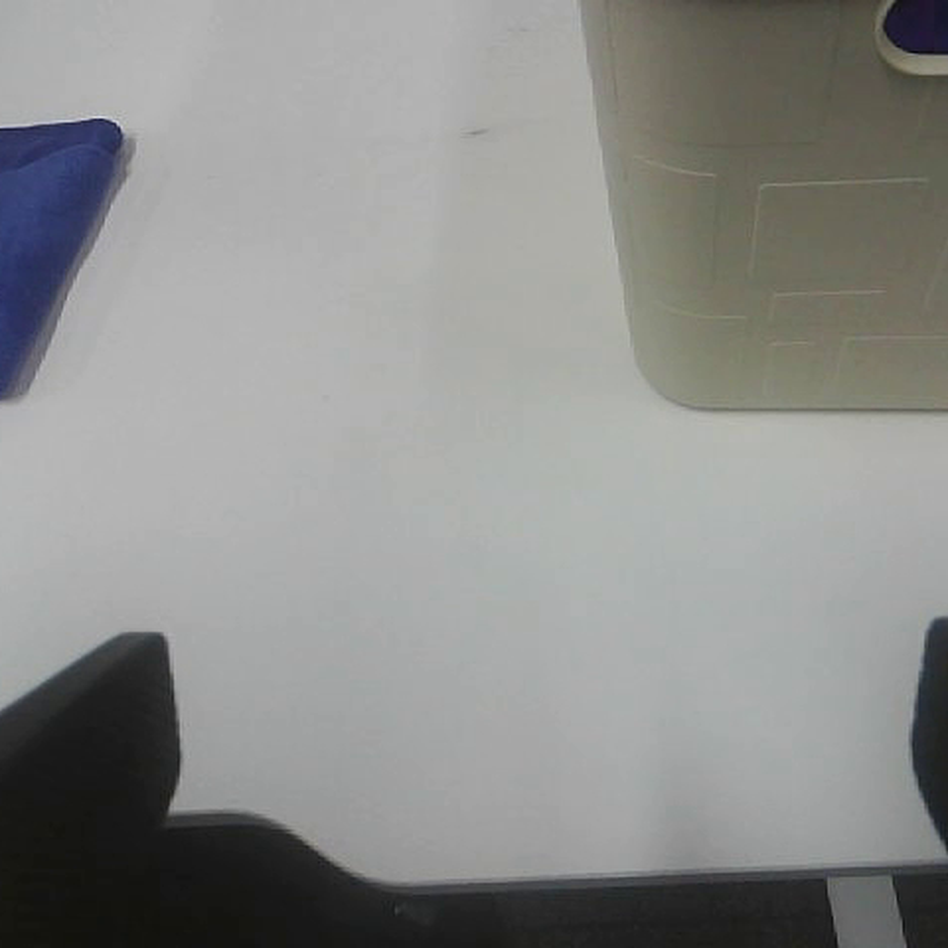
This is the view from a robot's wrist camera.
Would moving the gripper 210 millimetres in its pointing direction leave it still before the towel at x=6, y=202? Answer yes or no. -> yes
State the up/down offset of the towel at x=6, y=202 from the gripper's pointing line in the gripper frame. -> up: 10 millimetres
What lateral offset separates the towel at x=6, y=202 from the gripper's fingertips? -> left: 239 millimetres
